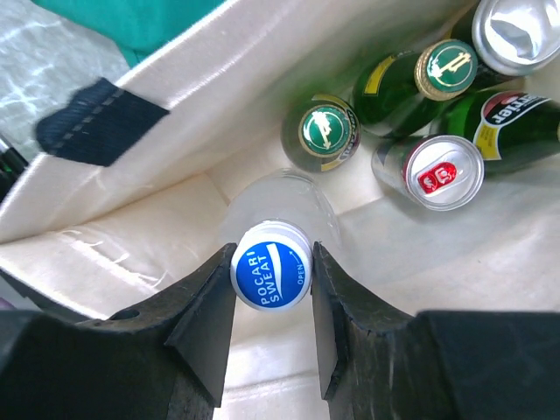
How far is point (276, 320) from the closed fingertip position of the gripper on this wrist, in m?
0.090

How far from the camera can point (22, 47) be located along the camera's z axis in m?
0.369

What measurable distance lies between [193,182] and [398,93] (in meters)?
0.199

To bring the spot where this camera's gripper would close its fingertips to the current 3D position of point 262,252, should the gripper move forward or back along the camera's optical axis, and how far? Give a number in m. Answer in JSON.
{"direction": "back", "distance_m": 0.028}

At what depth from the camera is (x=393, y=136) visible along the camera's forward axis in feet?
0.971

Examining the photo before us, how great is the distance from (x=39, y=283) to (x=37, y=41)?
1.164ft

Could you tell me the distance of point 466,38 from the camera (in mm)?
217

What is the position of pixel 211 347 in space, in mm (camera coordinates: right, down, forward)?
(-21, 38, 94)

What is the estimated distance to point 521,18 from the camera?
0.196 m

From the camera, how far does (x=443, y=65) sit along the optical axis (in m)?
0.169

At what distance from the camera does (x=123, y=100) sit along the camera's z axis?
123 mm

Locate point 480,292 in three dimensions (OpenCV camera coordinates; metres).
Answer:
(0.104, 0.045, 0.182)

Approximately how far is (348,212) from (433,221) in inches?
4.13

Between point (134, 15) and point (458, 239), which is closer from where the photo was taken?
point (458, 239)

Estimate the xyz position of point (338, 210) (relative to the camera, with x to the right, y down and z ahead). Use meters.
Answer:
(0.056, 0.003, 0.373)

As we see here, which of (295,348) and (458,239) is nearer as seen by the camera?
(295,348)

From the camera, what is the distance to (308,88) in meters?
0.289

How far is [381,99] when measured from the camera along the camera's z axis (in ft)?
0.798

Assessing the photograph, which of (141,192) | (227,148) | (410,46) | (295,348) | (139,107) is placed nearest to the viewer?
(139,107)

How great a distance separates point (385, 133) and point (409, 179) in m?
0.075

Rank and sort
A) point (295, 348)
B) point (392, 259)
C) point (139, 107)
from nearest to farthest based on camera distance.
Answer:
point (139, 107), point (295, 348), point (392, 259)

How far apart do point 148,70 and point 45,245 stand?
3.63 inches

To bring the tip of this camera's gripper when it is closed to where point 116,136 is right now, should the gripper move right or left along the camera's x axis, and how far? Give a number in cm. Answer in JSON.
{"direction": "left", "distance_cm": 6.2}

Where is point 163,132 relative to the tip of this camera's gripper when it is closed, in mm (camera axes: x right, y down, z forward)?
(-50, -52, 4)

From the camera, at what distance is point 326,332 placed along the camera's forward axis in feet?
0.267

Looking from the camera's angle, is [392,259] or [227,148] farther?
[227,148]

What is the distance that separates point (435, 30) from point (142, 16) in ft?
0.839
